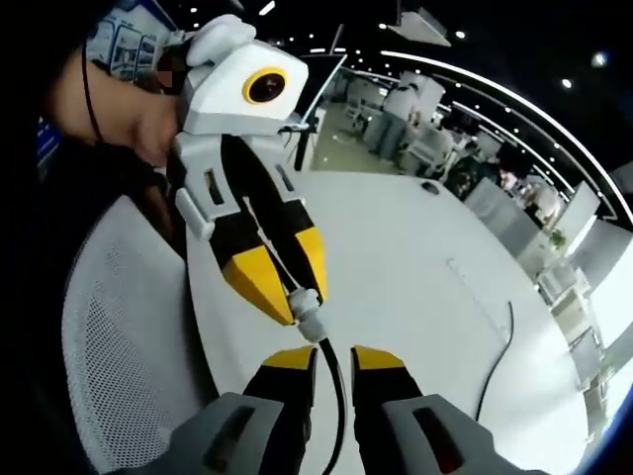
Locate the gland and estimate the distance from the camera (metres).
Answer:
(308, 315), 0.114 metres

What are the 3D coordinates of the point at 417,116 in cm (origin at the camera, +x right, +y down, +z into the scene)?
(143.8, -202.5, 257.9)

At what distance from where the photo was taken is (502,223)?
0.77m

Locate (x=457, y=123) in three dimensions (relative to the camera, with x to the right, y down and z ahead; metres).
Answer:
(2.057, -1.919, 2.369)

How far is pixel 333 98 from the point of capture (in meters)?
4.23

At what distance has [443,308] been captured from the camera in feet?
1.25

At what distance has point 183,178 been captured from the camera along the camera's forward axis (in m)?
0.10

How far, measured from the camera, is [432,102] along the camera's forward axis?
3.30m

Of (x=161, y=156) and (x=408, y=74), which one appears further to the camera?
(x=408, y=74)

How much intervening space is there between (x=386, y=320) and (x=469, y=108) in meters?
5.81

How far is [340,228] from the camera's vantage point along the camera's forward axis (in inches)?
18.56

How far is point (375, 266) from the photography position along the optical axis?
0.41 m

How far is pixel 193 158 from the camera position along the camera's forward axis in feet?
0.32

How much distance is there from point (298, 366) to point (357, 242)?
0.39 metres

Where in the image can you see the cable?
(333,369)

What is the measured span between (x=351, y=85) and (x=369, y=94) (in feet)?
1.69

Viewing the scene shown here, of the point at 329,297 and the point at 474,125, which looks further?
the point at 474,125

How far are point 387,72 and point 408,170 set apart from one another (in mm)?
3261

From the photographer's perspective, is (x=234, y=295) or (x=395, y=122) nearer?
(x=234, y=295)
